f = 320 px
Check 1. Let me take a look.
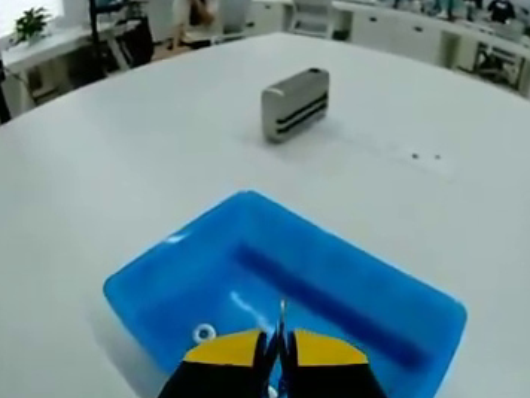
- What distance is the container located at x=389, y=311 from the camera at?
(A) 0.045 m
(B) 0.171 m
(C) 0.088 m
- (B)
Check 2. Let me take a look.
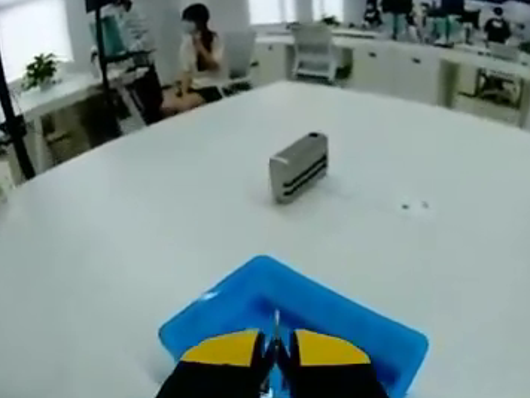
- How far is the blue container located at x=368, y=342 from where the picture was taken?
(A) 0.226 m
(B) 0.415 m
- (A)
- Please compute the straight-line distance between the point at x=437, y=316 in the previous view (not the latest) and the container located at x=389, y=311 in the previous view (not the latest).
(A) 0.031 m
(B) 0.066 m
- (A)
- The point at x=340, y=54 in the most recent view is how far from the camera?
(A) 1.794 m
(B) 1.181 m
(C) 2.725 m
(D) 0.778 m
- (C)
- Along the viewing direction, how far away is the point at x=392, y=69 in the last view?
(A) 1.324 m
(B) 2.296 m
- (B)
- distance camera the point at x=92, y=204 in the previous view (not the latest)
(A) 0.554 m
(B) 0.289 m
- (B)
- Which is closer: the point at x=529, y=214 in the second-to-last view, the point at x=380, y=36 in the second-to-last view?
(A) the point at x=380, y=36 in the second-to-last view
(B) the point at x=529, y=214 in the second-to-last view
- (B)
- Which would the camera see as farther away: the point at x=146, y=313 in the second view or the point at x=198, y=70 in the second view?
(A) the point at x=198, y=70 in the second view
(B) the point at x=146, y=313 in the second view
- (A)
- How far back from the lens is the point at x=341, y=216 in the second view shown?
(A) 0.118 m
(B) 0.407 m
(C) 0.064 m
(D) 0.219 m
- (B)
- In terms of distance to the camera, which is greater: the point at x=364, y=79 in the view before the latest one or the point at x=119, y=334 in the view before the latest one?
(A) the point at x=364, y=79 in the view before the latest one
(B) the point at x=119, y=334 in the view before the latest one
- (A)
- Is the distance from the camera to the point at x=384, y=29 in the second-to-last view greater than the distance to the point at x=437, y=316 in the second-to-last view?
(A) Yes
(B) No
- (A)
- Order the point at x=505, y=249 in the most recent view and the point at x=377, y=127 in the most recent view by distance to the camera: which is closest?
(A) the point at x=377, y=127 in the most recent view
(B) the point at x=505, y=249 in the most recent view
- (B)
